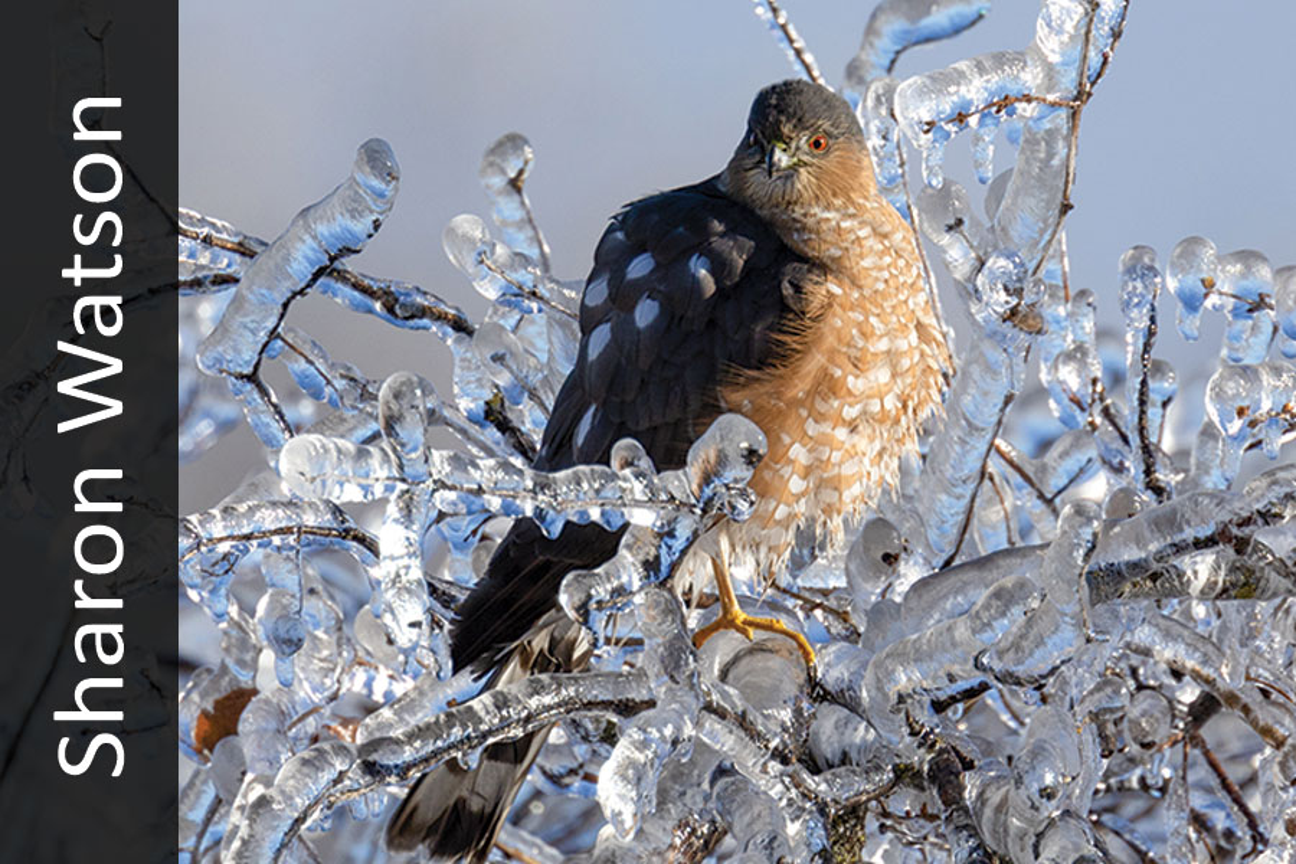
[request] The ice-coated twig seen at column 293, row 280, length end to end?
Options: 38mm | 60mm | 150mm | 95mm
[reply] 95mm
[request] Not the length, the width: how wide is the ice-coated twig seen at column 293, row 280?
Options: 52mm | 32mm | 20mm
[reply] 20mm
[request] Depth reading at the ice-coated twig seen at column 293, row 280?
Options: 674mm | 304mm | 1004mm | 453mm
[reply] 674mm
